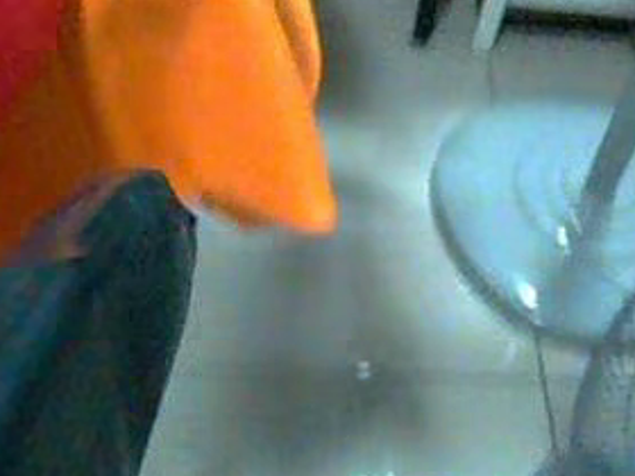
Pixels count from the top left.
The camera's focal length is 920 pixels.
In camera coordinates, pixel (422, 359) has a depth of 101.0 cm.
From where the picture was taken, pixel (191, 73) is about 19.4 cm away.
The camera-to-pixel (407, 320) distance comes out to 103.9 cm.
